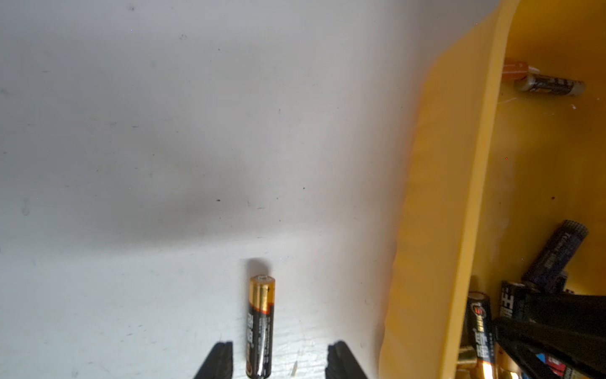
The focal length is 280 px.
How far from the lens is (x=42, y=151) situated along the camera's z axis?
0.438ft

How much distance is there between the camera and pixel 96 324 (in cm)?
13.9

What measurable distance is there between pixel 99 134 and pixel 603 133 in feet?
1.03

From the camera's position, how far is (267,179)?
158 millimetres

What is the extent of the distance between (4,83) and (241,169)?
123 mm

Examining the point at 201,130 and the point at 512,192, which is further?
the point at 512,192

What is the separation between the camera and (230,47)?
0.506ft

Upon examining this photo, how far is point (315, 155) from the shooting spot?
164mm

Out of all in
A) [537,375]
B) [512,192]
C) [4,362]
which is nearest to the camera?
[4,362]

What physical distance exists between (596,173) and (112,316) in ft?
1.02

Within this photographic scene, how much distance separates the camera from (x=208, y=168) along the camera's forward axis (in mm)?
151

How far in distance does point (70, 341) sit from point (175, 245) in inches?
2.73

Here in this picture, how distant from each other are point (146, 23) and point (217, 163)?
7.8cm

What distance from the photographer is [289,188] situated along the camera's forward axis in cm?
16.1

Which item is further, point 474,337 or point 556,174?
point 556,174

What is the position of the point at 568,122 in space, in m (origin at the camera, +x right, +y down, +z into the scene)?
(0.174, -0.041, 0.201)

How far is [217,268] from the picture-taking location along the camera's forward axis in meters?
0.15

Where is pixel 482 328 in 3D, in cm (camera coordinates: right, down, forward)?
(10.5, 7.7, 17.4)

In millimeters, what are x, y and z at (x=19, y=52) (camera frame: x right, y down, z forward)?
(-143, -64, 132)

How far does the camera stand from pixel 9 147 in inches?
5.13

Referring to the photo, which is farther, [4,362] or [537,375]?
[537,375]

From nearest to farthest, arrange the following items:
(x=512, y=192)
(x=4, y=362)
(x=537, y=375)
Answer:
1. (x=4, y=362)
2. (x=537, y=375)
3. (x=512, y=192)

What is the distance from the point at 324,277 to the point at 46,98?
17.2 centimetres
